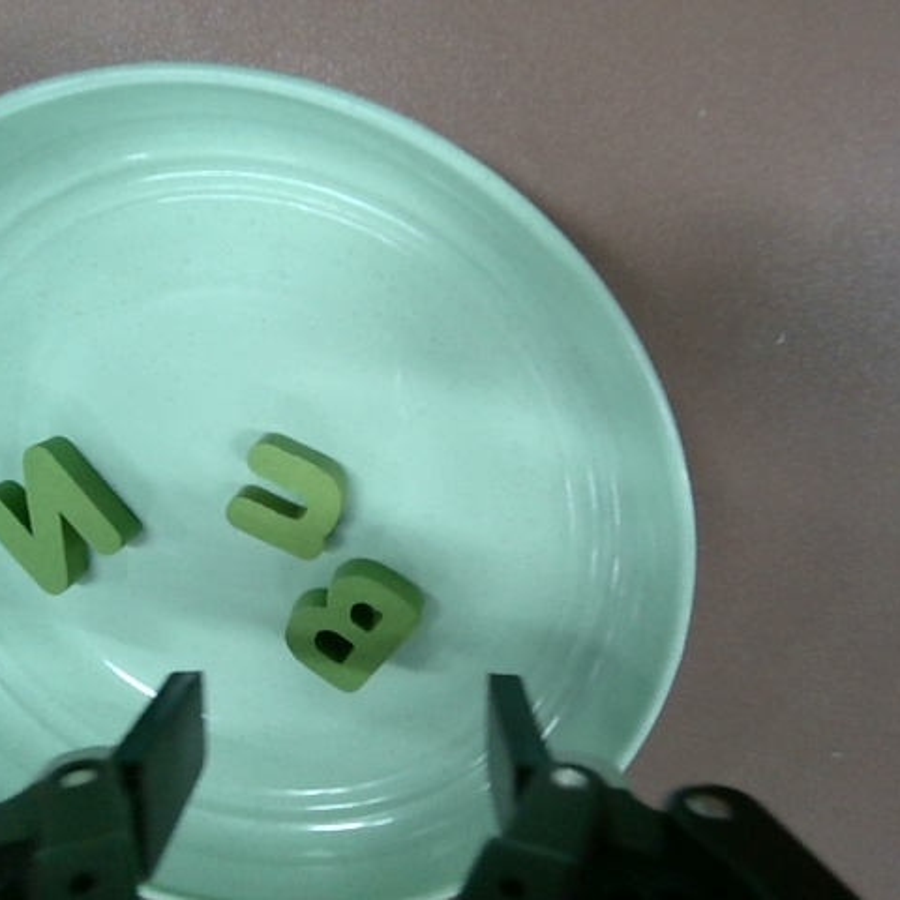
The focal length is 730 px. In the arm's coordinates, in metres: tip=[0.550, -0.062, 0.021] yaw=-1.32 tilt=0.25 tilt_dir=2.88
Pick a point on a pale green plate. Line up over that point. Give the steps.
Pale green plate: pixel (569, 375)
Going straight down, the gripper lands at: (353, 694)
Offset right in the picture ≈ 0.047 m
Offset up in the picture ≈ 0.080 m
Picture right, in the arm's axes = (cos(yaw), sin(yaw)) = (cos(-1.32), sin(-1.32)) = (0.248, -0.969)
Picture up, in the arm's axes = (-sin(yaw), cos(yaw)) = (0.969, 0.248)
Move = offset right · picture right + offset up · picture up = 0.047 · (0.248, -0.969) + 0.080 · (0.969, 0.248) = (0.089, -0.026) m
New position = tip + move = (0.550, -0.062) + (0.089, -0.026) = (0.639, -0.088) m
Length of the move = √(0.089² + (-0.026)²) = 0.093 m
Lined up before moving (within 0.02 m)? 0.093 ≥ 0.02, so no
